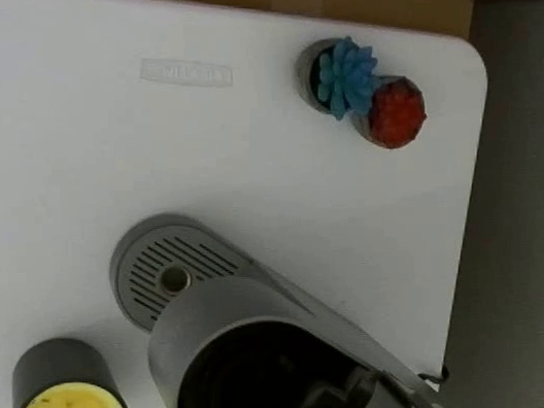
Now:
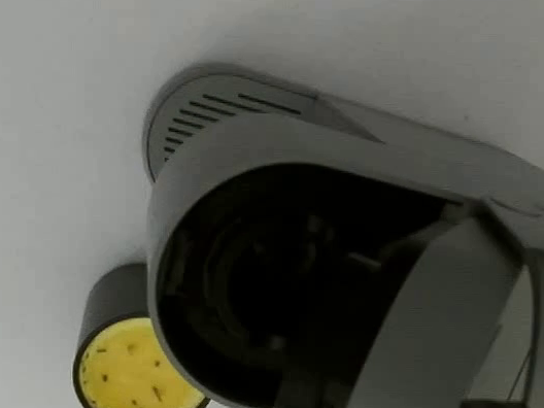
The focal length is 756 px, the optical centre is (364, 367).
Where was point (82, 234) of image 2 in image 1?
[39, 307]
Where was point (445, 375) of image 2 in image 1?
out of view
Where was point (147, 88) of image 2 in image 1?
[131, 219]
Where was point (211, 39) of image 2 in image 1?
[188, 202]
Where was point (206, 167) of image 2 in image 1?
[230, 313]
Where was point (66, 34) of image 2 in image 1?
[87, 168]
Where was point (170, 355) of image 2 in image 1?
out of view
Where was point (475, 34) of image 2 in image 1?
[363, 250]
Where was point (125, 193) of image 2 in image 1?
[85, 286]
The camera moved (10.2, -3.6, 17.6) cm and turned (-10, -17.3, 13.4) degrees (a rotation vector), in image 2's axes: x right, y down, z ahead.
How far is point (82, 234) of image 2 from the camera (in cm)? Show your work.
Match in image 1: (39, 307)
Lens distortion: small
Corrected for the turn = (39, 307) rotated by (10, 17.3, -13.4) degrees = (260, 229)
Parallax in x = 260 - 82 = 178 px
Pixels from centre = 260 - 364 = -104 px
Depth = (focal length * move right - pixels from centre * move ahead) / parallax = (756 * 10.2 - (-104) * 17.6) / 178 = (7711.2 - (-1830.4)) / 178 = 9541.6 / 178 = 53.6 cm
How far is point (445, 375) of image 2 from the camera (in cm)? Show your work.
Match in image 1: out of view, so can't triangulate
Estimated depth ≈ 19.4 cm
